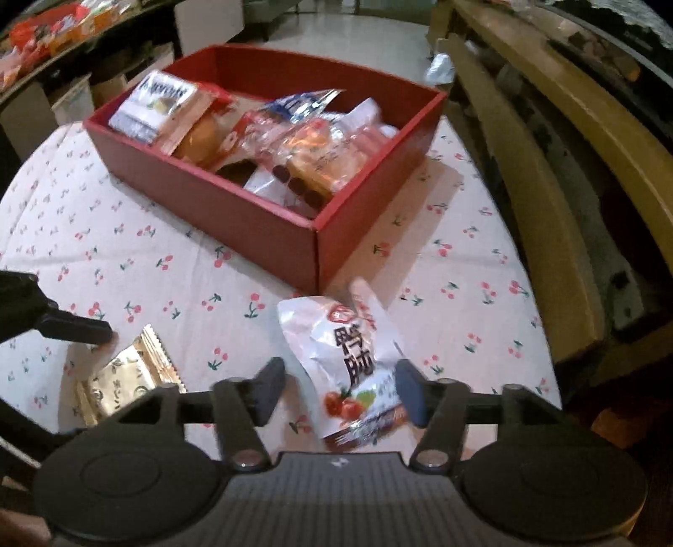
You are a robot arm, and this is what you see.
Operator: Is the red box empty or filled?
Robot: Filled with wrapped items
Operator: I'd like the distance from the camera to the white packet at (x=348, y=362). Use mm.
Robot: roughly 148 mm
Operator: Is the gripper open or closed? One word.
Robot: Open
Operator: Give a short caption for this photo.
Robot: Gripper reaching toward snacks on a table
